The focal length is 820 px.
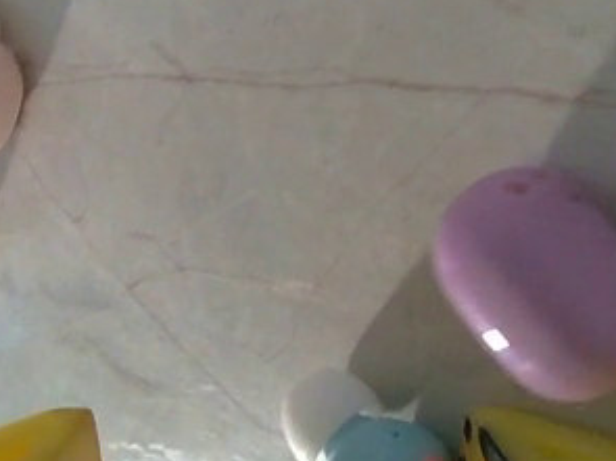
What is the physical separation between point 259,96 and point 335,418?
3.9cm

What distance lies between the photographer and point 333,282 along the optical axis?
10.3 cm

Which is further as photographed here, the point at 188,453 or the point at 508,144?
the point at 188,453

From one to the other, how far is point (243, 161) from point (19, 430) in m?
0.042

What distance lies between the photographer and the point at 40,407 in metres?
0.163

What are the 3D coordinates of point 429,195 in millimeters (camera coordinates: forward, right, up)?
(90, 13, 4)

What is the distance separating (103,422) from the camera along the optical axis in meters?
0.149

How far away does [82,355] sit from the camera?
5.76 inches

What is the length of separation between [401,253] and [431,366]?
0.045ft

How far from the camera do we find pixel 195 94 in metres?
0.107

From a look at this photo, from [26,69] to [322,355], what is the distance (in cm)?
6.7

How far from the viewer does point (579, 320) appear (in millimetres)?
69

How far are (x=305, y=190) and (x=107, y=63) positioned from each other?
3.8 cm

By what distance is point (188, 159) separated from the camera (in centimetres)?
11.2

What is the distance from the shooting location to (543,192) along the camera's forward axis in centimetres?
7.2

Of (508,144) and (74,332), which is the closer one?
(508,144)

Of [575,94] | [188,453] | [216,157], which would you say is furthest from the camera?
[188,453]

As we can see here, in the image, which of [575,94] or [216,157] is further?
[216,157]

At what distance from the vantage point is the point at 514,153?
3.22 inches

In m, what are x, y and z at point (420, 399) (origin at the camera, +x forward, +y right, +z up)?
(0.100, 0.013, -0.020)

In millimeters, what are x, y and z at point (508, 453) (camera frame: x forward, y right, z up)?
(80, 19, -21)

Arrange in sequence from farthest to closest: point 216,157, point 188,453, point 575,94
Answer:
point 188,453
point 216,157
point 575,94

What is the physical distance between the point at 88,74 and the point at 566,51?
72 mm
